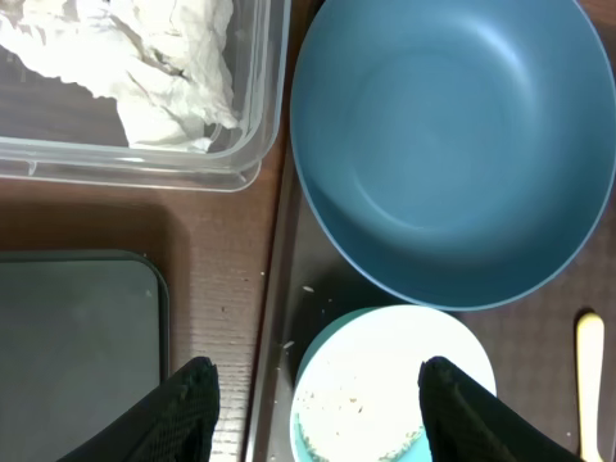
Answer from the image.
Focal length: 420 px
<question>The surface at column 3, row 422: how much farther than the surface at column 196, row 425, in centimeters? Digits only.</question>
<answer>14</answer>
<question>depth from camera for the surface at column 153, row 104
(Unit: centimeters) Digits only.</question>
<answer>21</answer>
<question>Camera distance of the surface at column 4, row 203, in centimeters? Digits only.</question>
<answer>22</answer>
